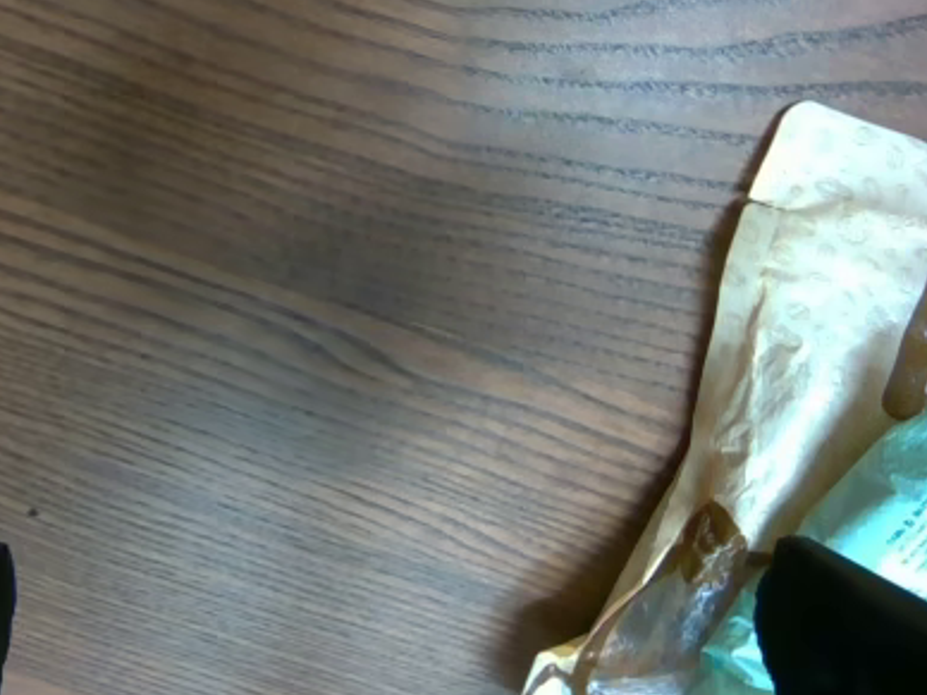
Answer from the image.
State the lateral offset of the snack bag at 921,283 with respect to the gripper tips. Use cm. right 13.5
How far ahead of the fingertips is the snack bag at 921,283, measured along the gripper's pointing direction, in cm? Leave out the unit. 10.1
